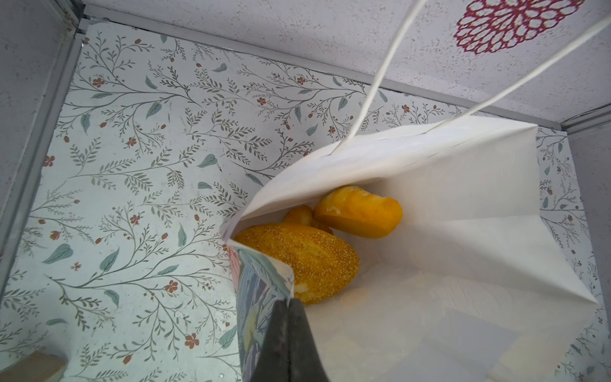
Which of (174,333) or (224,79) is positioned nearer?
(174,333)

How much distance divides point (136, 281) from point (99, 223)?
0.09 metres

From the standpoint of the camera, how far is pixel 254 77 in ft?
1.32

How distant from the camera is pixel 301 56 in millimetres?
457

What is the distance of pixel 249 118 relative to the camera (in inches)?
15.18

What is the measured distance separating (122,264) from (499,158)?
42.5 centimetres

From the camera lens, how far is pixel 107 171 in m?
0.32

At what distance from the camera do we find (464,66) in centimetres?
46.5

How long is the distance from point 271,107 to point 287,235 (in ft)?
0.84

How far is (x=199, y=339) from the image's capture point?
0.30 m

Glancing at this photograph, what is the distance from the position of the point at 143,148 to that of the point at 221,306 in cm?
25.8

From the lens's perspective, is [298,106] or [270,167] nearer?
[270,167]

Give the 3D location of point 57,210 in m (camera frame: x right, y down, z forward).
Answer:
(-0.321, 0.029, 0.298)

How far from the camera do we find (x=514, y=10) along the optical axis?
35.6cm

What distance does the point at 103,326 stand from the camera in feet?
0.93

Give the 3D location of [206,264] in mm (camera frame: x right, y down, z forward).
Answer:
(-124, 107, 325)

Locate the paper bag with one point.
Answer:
(446, 185)

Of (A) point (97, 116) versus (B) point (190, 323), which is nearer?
(B) point (190, 323)
